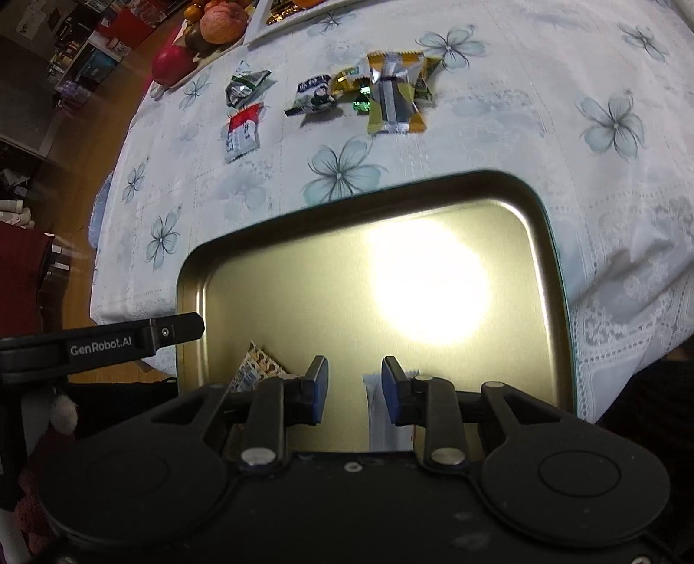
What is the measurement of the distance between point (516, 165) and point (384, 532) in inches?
9.88

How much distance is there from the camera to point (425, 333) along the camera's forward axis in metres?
0.221

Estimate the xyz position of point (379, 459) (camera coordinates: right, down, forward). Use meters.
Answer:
(0.005, 0.034, 0.057)

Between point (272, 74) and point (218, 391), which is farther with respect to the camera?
point (272, 74)

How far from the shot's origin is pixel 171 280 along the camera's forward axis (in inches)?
13.32

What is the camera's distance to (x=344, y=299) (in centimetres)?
24.8

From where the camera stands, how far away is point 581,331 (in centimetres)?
20.7

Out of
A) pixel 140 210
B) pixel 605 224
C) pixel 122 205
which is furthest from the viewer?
pixel 122 205

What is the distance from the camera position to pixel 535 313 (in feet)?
0.632

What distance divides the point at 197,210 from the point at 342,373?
0.257 metres

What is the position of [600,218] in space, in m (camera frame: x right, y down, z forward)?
(0.174, -0.048, 0.179)

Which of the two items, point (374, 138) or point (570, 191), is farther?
point (374, 138)

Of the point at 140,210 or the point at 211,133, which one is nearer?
the point at 211,133

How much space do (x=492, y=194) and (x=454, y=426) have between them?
0.190m

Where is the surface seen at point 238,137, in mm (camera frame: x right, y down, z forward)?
(-134, -170, 328)

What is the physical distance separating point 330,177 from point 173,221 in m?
0.226

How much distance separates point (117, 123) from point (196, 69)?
163.5 cm

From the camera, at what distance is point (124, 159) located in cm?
48.0

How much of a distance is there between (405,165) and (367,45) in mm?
187

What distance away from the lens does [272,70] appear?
1.146 ft

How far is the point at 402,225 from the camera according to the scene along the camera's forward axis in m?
0.240

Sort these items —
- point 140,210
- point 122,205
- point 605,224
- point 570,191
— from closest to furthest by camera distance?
point 605,224 → point 570,191 → point 140,210 → point 122,205

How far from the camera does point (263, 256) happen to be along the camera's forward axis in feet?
0.929
